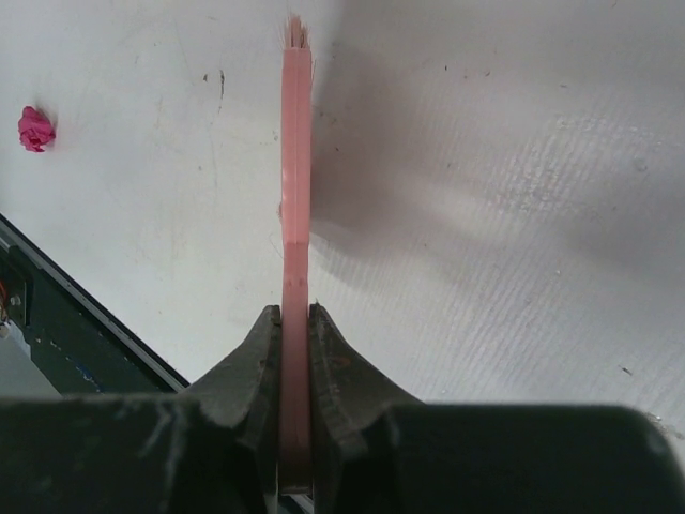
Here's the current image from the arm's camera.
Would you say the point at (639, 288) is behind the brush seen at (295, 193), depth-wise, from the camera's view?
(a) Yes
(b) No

(a) Yes

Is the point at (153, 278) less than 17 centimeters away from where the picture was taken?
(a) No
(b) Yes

(a) No

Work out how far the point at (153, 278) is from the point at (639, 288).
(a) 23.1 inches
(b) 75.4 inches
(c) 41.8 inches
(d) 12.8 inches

(d) 12.8 inches

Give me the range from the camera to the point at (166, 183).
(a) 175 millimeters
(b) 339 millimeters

(b) 339 millimeters

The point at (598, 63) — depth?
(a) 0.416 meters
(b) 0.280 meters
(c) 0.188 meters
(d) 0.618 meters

(c) 0.188 meters

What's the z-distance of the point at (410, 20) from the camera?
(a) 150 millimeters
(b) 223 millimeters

(b) 223 millimeters

